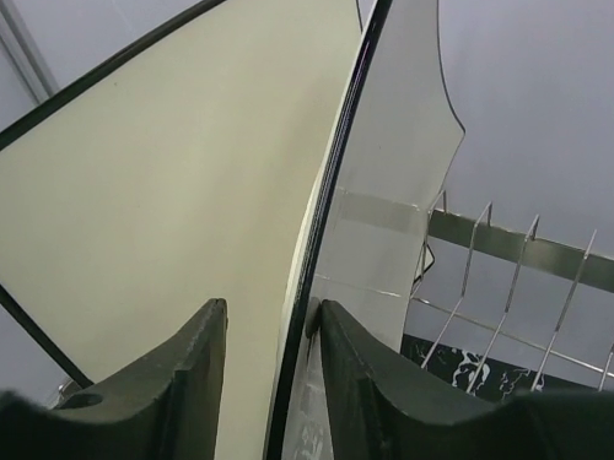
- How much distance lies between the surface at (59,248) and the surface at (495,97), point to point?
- 14.3 inches
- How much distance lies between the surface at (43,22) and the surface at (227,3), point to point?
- 19.4 inches
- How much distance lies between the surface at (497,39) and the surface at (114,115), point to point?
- 12.4 inches
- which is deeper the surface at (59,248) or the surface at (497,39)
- The surface at (497,39)
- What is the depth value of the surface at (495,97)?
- 15.8 inches
